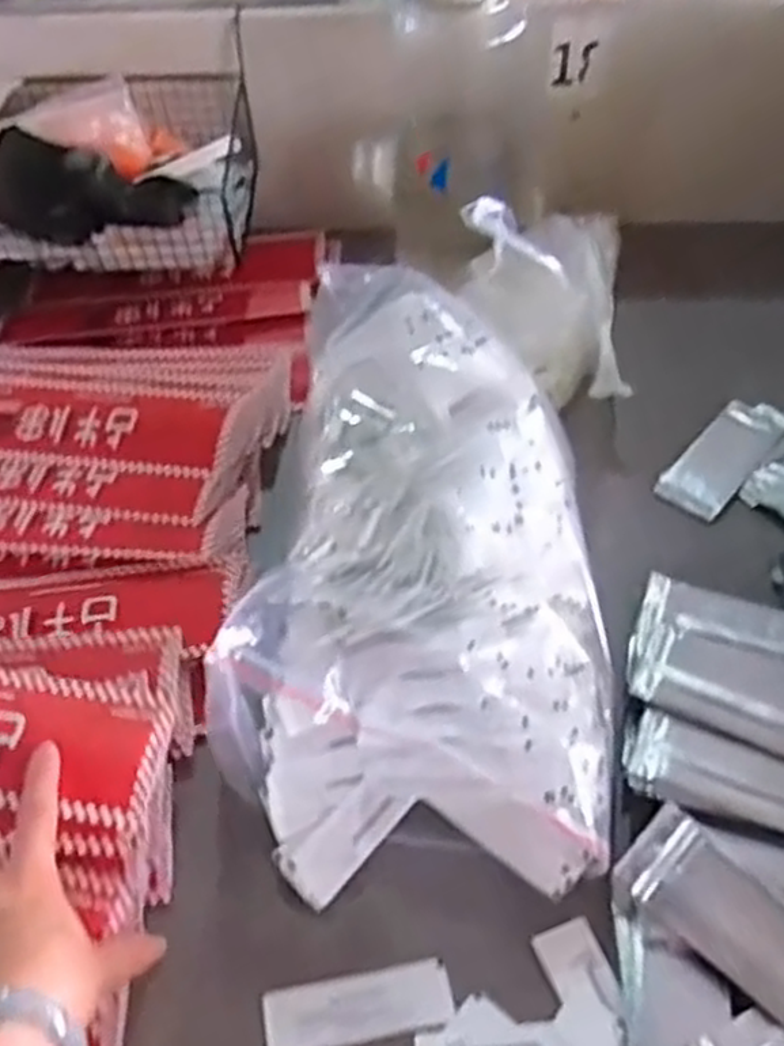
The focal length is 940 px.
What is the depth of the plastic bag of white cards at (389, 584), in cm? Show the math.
Edges: (332, 265), (328, 904)
Physical span ≈ 37.6 cm
Span in pixels = sqrt((332 - 328)^2 + (904 - 265)^2) = 639 px
Distance = focal length * physical span / span in pixels = 940 * 37.6 / 639 = 55.3 cm
